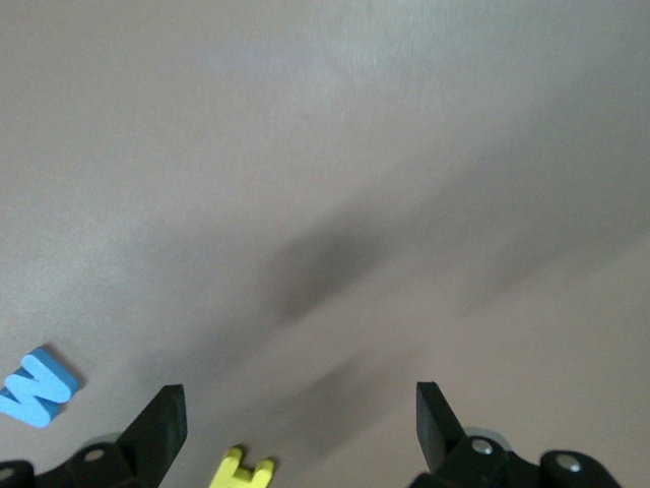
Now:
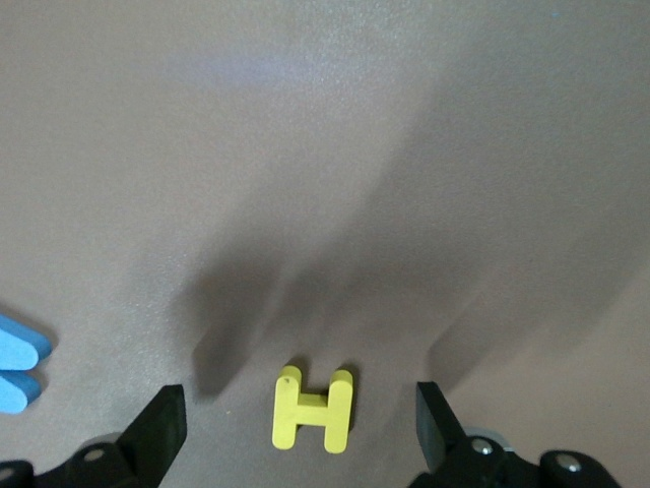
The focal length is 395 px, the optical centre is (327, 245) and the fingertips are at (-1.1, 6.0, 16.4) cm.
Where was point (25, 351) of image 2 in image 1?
[63, 390]
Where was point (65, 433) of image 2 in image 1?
[71, 447]
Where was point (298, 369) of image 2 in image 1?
[240, 451]
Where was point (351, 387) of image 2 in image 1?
[270, 475]
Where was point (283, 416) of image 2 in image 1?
[220, 481]
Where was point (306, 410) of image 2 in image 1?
[236, 481]
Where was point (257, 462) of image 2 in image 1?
out of view
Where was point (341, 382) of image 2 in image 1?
[264, 471]
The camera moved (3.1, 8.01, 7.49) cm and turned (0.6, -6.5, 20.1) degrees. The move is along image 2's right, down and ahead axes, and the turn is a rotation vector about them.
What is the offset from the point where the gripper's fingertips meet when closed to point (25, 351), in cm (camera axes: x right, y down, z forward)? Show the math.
In image 1: (63, 390)
Lens distortion: small
With the camera's turn undone = (63, 390) rotated by (-0.6, 6.5, -20.1) degrees = (183, 456)
Shift in x = 183 − 25 = 158 px
Pixels from centre = 183 − 327 = -144 px
Depth = (focal length × move right − pixels from centre × move ahead) ÷ shift = (395 × 3.1 − (-144) × 7.49) ÷ 158 = (1224.5 − (-1078.56)) ÷ 158 = 2303.06 ÷ 158 = 14.6 cm
Right of the camera ≈ -11.3 cm
Down from the camera ≈ 4.0 cm
From the fingertips = (right, down, depth) − fingertips = (-11.3, 4.0, 14.6) − (-1.1, 6.0, 16.4) = (-10.2, -2.0, -1.8) cm
Between the fingers? no
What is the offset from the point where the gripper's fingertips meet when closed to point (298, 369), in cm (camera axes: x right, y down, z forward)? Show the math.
In image 1: (240, 451)
Lens distortion: small
With the camera's turn undone = (240, 451) rotated by (-0.6, 6.5, -20.1) degrees = (361, 464)
Shift in y = 464 − 369 = 95 px
Pixels from centre = 464 − 245 = 219 px
Depth = (focal length × move down − pixels from centre × move ahead) ÷ shift = (395 × 8.01 − 219 × 7.49) ÷ 95 = (3163.95 − 1640.31) ÷ 95 = 1523.64 ÷ 95 = 16.0 cm
Right of the camera = (x − centre x) × depth ÷ focal length = (298 − 327) × 16.0 ÷ 395 = -1.2 cm
Down from the camera = (y − centre y) × depth ÷ focal length = (369 − 245) × 16.0 ÷ 395 = 5.0 cm
From the fingertips = (right, down, depth) − fingertips = (-1.2, 5.0, 16.0) − (-1.1, 6.0, 16.4) = (-0.1, -1.0, -0.4) cm
Between the fingers? yes
